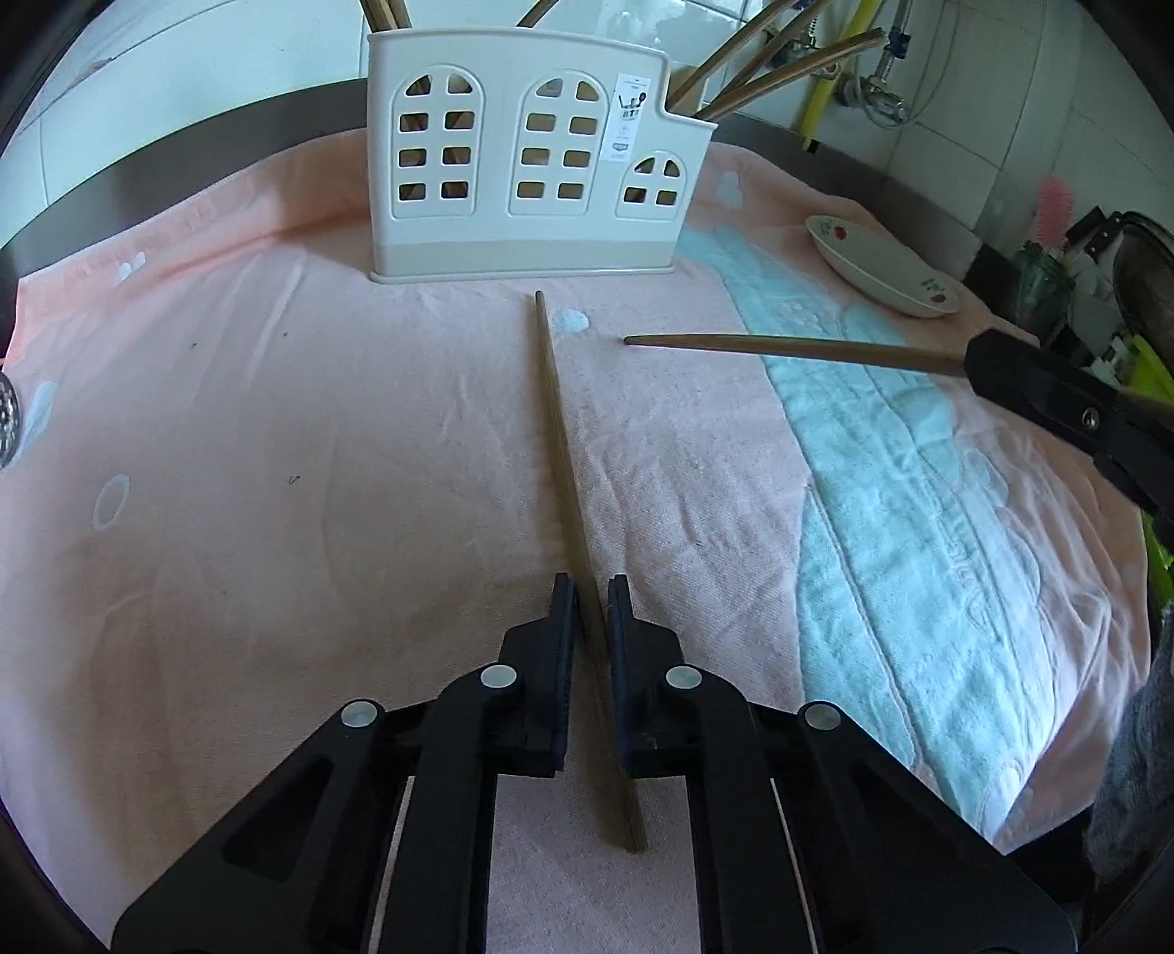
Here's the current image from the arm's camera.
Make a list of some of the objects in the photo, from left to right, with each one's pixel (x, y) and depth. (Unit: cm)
- white plastic utensil holder: [494, 152], 17.5 cm
- white floral plate: [885, 270], 38.2 cm

